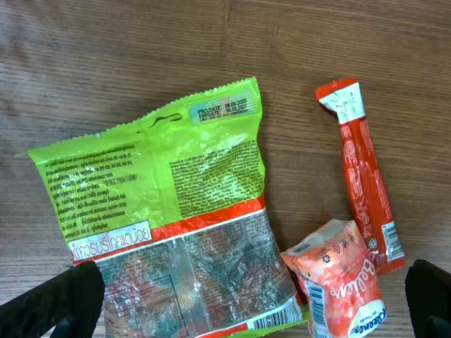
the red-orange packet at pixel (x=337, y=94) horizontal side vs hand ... Right
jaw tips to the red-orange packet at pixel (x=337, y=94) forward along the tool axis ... 149 mm
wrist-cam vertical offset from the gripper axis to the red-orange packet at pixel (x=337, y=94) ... Up by 25 mm
